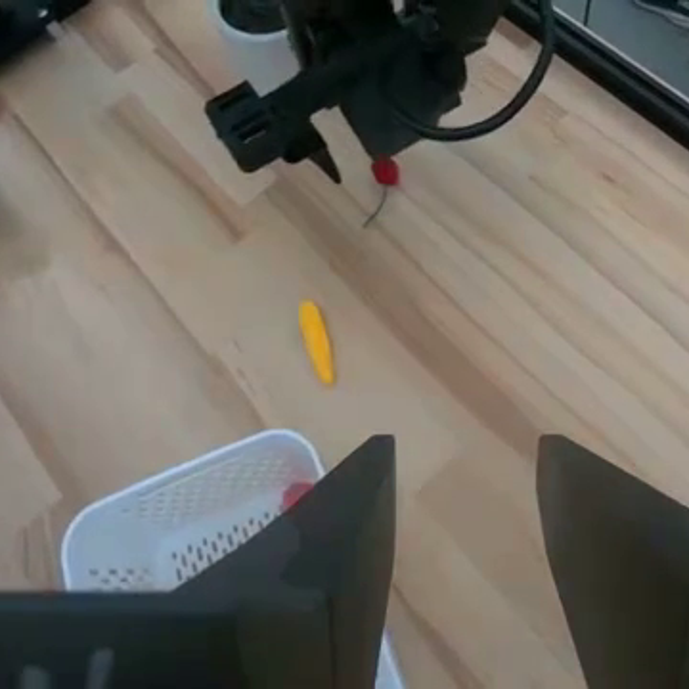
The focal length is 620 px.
**How far are the gripper fingertips from the white gridded tupperware? Roughly is fine.**
Approximately 355 millimeters.

